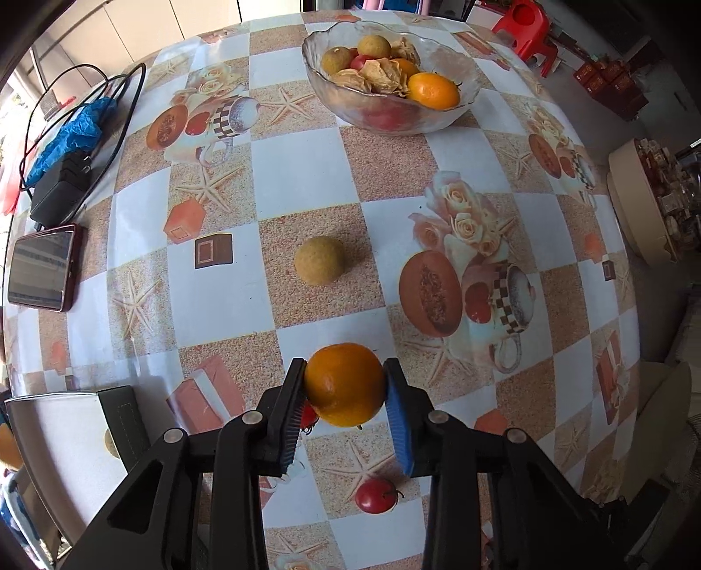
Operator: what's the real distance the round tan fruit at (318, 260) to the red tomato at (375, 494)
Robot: 12.7 cm
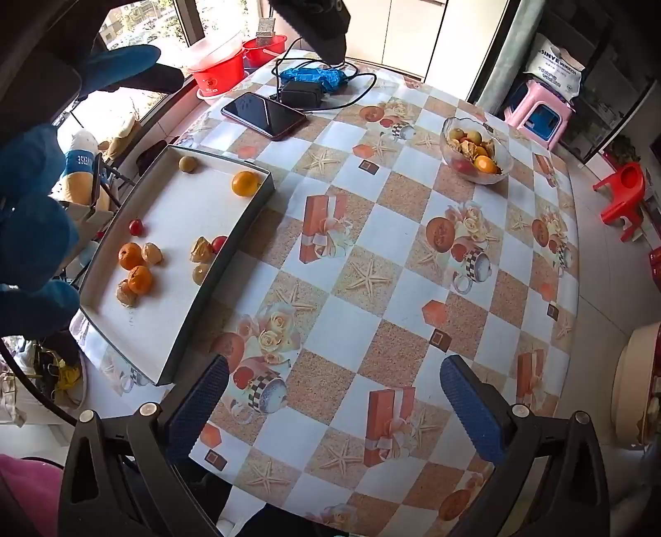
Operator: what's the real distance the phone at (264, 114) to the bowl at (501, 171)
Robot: 37.8 cm
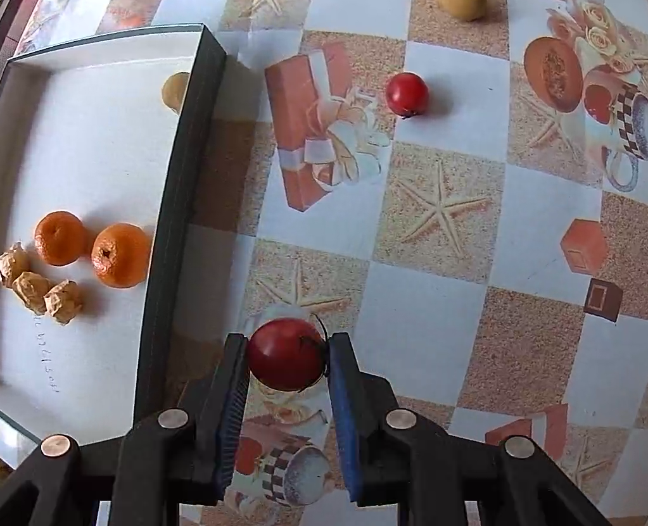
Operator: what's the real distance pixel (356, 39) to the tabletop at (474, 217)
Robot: 12.0 cm
